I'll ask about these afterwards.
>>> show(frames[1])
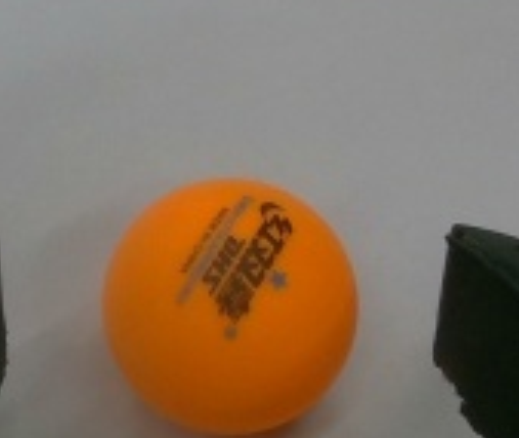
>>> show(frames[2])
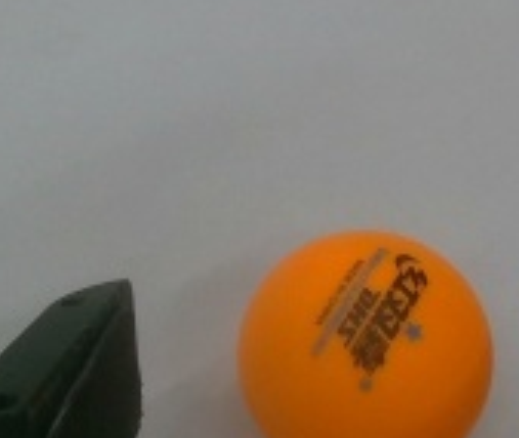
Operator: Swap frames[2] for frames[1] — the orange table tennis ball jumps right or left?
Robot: Left
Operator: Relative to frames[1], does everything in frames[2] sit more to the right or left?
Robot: Right
